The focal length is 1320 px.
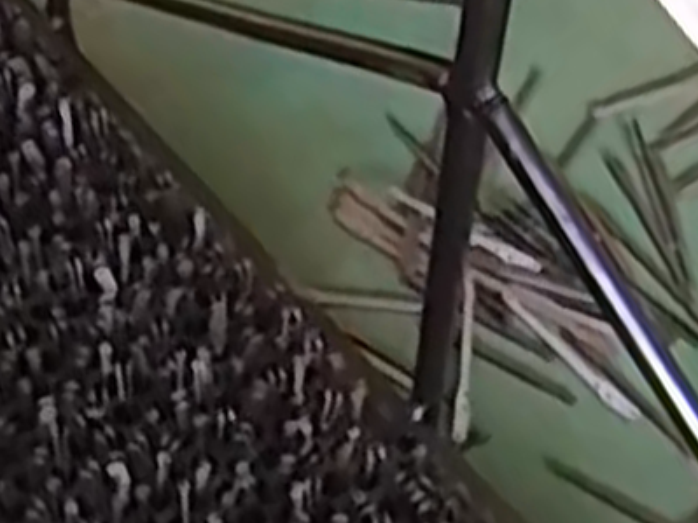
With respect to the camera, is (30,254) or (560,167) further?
(560,167)

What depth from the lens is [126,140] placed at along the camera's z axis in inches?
17.95

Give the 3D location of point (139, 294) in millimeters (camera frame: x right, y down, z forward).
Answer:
(-67, 10, 422)

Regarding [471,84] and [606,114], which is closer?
[471,84]

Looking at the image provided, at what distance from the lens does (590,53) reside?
1.937ft

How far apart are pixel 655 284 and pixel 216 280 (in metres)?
0.191

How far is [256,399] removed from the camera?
40.0 centimetres

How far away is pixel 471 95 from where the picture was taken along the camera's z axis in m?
0.285

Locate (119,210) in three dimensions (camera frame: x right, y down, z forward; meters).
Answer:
(-0.075, -0.017, 0.435)

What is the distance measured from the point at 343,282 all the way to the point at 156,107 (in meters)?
0.161

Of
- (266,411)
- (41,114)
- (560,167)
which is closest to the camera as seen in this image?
(266,411)

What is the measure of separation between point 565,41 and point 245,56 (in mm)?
145

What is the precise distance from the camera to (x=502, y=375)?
0.497 m

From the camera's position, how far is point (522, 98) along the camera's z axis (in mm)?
572

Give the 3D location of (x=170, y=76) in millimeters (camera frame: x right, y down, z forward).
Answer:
(-83, -86, 611)

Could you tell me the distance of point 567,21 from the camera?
1.965 ft

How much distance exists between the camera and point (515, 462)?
48.2 centimetres

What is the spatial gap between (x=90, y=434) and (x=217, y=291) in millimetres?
61

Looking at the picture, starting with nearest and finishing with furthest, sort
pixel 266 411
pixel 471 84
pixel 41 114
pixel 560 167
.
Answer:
pixel 471 84
pixel 266 411
pixel 41 114
pixel 560 167

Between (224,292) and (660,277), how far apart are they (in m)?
0.192

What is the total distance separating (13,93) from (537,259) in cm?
20.9

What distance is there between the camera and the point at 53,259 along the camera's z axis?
0.428 meters
